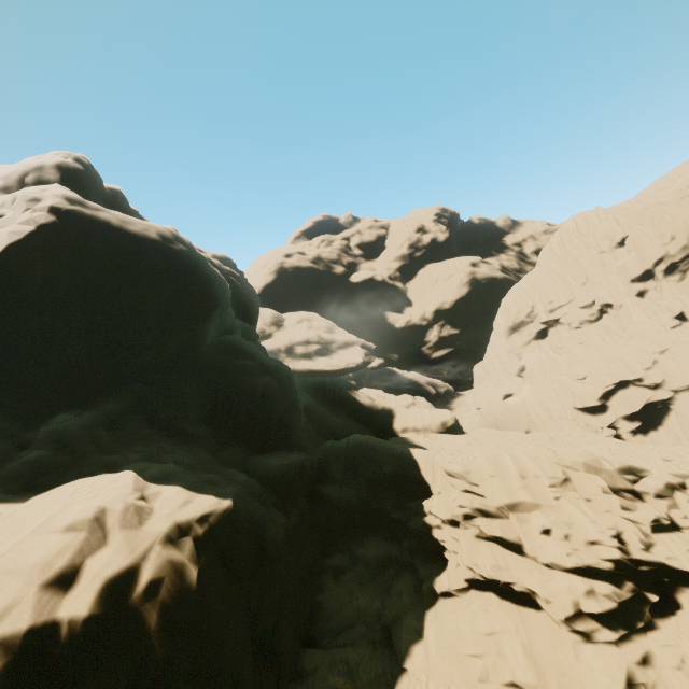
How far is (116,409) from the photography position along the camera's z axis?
16.4 meters

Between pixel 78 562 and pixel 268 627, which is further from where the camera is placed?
pixel 268 627

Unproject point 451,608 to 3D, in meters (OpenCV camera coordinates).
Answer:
(3.53, 8.72, 11.37)

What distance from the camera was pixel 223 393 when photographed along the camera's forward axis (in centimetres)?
2195

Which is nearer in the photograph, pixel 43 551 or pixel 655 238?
pixel 43 551

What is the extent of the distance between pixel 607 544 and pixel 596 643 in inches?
118

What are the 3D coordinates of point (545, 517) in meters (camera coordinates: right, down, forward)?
(7.34, 6.32, 12.60)

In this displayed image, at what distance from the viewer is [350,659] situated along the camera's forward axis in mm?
10891

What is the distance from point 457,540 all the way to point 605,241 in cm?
6639

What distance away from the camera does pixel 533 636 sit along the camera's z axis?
995 cm

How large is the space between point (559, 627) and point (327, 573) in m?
8.68

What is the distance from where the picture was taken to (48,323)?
56.5ft

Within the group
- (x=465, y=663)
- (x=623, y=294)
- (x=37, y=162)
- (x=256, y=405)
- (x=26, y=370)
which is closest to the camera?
(x=465, y=663)

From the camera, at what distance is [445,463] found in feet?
51.1

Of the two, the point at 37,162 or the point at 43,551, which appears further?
the point at 37,162

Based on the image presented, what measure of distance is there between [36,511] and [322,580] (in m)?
10.6

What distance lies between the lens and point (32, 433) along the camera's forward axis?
13781mm

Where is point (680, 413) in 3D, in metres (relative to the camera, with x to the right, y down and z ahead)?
(39.18, 8.09, 40.12)

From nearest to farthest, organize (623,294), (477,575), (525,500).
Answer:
1. (477,575)
2. (525,500)
3. (623,294)

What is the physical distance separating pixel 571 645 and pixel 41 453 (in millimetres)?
17760

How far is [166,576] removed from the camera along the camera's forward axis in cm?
831

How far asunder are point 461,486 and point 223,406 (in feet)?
48.1

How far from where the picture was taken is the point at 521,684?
9.16 meters
